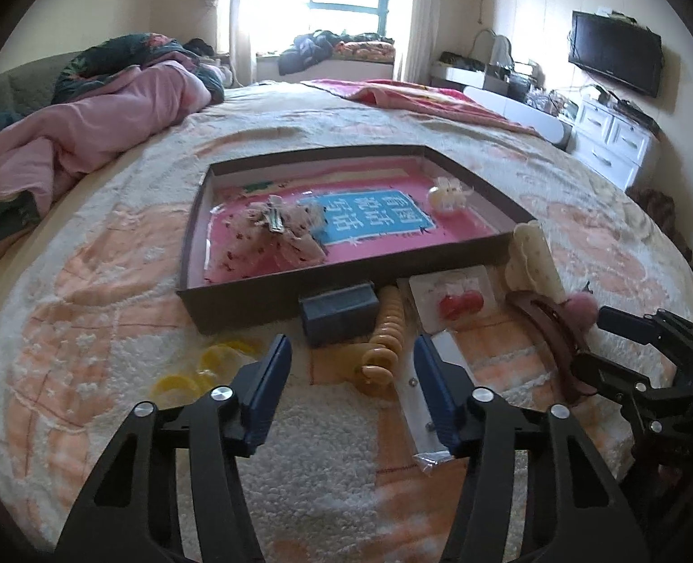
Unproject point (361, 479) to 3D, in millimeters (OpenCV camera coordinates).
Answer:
(7, 92, 106)

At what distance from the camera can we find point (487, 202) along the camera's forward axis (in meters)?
0.276

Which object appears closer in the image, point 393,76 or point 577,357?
point 577,357

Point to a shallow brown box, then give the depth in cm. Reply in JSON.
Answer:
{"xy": [243, 309], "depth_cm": 15.7}

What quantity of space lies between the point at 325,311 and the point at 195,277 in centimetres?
9.7

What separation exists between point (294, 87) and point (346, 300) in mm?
1439

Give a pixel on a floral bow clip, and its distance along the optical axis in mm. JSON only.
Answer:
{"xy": [279, 230], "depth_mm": 196}

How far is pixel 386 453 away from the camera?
11.6cm

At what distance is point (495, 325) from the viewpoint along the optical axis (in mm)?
174

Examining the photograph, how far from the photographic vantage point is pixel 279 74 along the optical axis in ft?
6.739

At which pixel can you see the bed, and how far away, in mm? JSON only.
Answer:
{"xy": [126, 275], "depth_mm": 194}

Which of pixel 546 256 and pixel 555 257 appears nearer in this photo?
pixel 546 256

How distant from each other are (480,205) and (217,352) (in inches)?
11.75

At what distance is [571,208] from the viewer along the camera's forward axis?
1.153 feet

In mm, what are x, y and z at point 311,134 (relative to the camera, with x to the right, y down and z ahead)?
(-69, -283, 481)

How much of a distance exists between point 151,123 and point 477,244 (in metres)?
0.790

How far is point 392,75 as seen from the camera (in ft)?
7.384

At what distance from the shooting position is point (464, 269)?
0.622ft

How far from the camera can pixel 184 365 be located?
141mm

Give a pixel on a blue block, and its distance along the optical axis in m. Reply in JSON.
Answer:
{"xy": [338, 311], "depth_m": 0.147}

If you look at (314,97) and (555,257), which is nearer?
(555,257)

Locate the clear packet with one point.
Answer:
[426, 419]

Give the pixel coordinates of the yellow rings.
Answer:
(203, 368)
